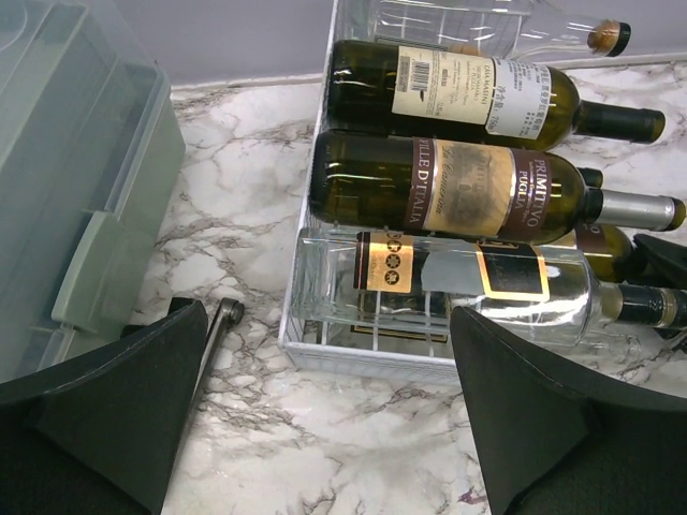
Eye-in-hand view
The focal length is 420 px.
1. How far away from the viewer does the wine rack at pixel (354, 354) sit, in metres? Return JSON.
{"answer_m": 0.281}
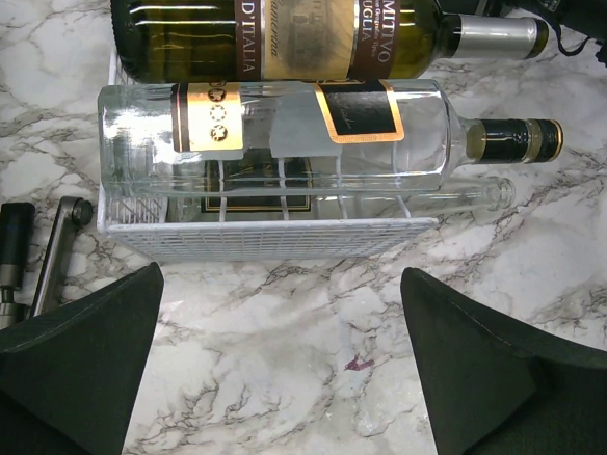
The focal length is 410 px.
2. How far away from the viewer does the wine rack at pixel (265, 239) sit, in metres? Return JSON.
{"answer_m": 0.272}
